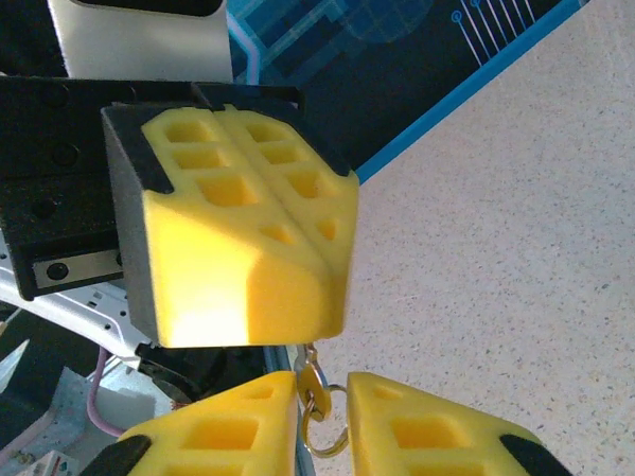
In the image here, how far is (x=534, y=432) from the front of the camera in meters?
0.294

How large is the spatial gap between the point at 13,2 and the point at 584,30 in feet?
2.249

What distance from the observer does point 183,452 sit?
60 mm

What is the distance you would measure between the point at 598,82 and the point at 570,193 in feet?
0.604

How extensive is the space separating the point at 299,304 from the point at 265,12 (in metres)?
0.641

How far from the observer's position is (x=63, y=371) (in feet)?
1.839

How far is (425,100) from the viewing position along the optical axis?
2.386 feet

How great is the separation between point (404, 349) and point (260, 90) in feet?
1.097

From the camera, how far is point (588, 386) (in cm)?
29.2

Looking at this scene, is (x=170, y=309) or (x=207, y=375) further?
(x=207, y=375)

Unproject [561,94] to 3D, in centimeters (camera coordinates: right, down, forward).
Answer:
(30.8, -18.1, 52.0)

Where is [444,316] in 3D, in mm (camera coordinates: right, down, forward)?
(125, 77, 409)

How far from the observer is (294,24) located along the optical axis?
62.5 cm

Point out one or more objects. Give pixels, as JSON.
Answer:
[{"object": "key", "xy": [314, 384]}, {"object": "wire ring", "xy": [332, 441]}]

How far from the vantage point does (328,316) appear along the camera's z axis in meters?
0.076

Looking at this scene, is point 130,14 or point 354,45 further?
point 354,45

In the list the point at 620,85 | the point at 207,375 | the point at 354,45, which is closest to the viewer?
the point at 207,375

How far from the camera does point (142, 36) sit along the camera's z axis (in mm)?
119
